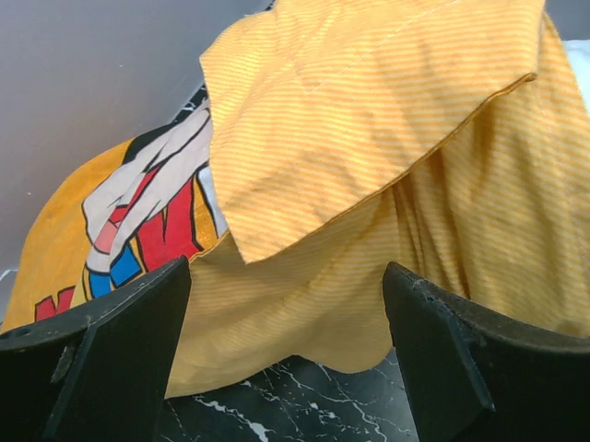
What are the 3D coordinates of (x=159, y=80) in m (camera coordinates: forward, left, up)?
(0.521, 0.188, 0.207)

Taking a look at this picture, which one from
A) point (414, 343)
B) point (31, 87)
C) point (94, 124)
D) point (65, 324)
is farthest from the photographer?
point (94, 124)

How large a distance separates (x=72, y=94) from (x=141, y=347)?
42.6 centimetres

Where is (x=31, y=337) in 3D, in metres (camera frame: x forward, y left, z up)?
(0.070, 0.050, -0.022)

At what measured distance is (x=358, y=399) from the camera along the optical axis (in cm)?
41.6

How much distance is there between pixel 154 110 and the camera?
0.54 metres

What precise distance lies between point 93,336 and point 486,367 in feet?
0.27

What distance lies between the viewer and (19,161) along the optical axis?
407 mm

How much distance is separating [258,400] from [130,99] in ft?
1.40

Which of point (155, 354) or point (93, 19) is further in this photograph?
point (93, 19)

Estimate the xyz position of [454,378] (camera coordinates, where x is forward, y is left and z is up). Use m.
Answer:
(0.084, -0.039, -0.037)

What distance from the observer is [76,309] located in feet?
0.30

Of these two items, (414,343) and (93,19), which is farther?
(93,19)

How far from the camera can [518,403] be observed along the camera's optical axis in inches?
2.42

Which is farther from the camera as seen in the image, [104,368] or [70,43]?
[70,43]

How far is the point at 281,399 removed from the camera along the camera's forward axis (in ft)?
1.38

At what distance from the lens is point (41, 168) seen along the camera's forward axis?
0.43 m

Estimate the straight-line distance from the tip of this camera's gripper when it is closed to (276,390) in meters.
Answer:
0.33

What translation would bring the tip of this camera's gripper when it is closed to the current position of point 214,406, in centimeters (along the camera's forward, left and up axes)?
(27.1, 8.5, -19.6)

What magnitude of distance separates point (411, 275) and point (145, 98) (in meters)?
0.51

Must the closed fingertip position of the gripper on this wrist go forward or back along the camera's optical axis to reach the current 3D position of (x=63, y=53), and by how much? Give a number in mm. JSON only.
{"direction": "forward", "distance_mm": 241}

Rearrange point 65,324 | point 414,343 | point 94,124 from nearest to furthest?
point 65,324 < point 414,343 < point 94,124

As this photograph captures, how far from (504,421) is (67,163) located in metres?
0.52

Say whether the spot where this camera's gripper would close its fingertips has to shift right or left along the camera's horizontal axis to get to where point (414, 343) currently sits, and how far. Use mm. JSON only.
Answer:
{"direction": "right", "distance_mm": 41}

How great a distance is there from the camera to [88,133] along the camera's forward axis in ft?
1.52

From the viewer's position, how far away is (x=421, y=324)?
0.10m

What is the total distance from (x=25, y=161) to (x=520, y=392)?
1.643 feet
